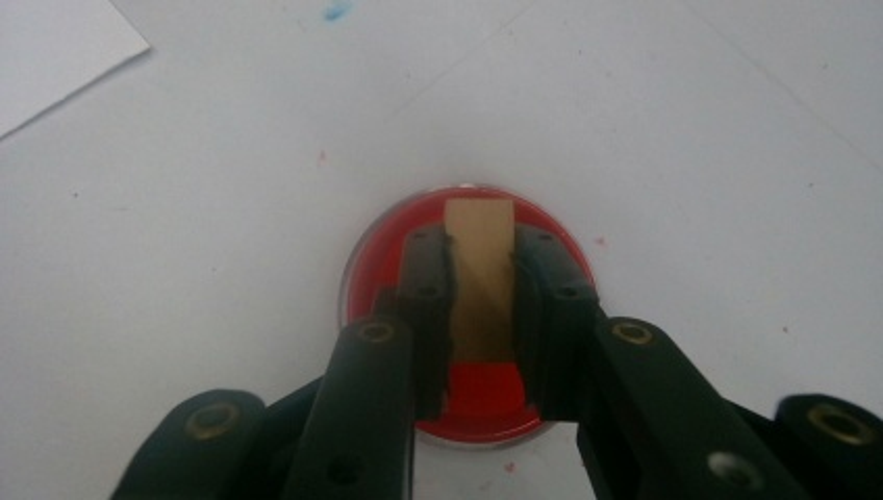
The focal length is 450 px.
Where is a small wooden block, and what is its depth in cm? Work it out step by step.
Location: (480, 219)
Edges: (478, 201), (478, 361)
Size in the image = 361 - 201 = 160 px
True size: about 3.6 cm
Depth = focal length * true size / size in the image = 450 * 3.6 / 160 = 10.1 cm
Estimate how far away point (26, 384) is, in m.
0.127
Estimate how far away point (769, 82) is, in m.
0.188
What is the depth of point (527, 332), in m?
0.087
